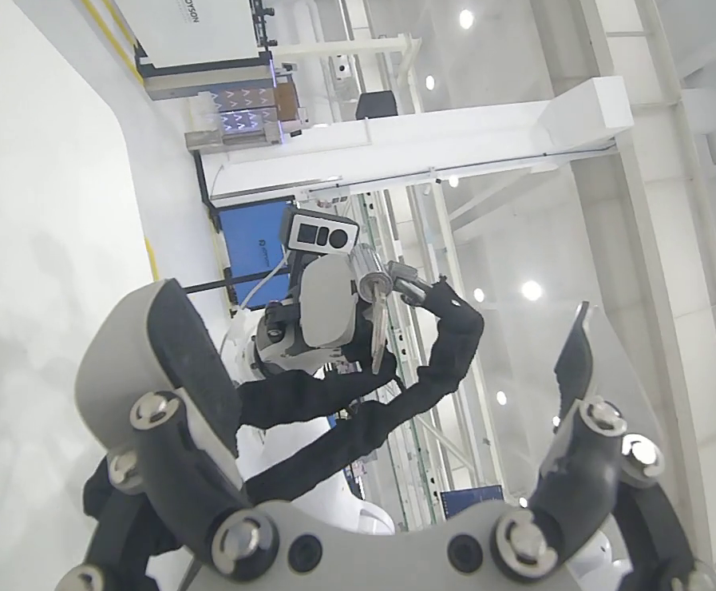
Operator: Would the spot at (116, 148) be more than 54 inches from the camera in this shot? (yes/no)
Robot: No.
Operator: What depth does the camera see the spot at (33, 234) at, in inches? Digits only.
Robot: 14.5
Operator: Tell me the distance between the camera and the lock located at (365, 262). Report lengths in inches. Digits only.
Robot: 8.3
